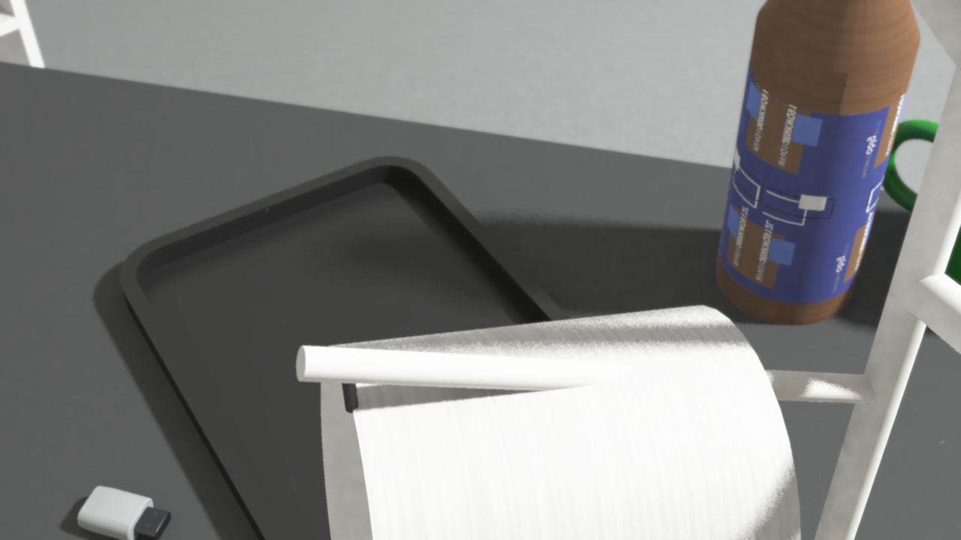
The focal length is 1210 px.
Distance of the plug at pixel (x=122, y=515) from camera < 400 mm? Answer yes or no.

no

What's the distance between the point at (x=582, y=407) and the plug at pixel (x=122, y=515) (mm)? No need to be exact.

319 mm

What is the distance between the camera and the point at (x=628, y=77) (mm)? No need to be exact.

2354 mm

